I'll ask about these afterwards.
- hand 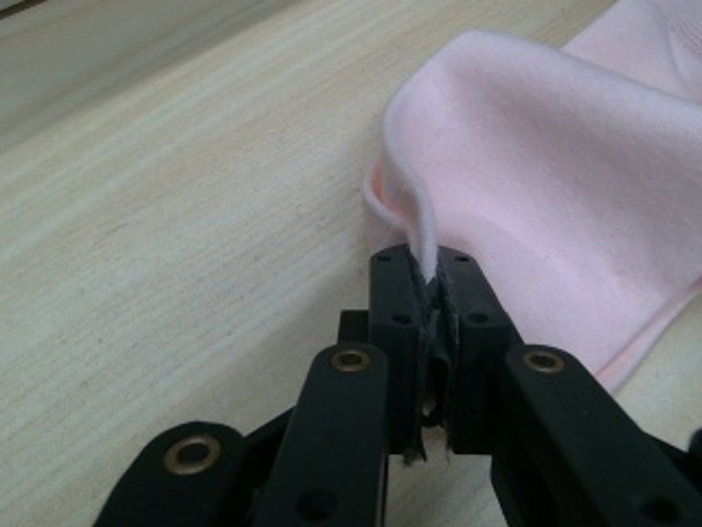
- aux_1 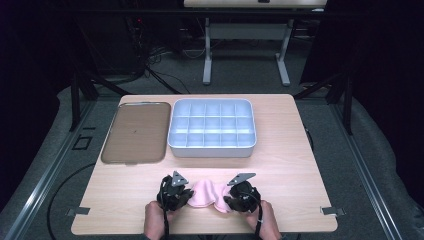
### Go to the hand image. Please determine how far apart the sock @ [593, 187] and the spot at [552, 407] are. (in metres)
~0.075 m

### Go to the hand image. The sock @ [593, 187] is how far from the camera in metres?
~0.114 m

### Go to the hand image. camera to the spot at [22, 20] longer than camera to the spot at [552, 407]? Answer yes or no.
yes

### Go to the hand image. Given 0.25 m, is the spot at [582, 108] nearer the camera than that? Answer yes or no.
yes

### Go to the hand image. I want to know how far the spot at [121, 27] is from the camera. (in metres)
~0.145 m

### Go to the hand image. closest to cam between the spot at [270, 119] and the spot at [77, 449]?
the spot at [77, 449]

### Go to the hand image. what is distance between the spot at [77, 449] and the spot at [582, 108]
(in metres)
~0.140 m

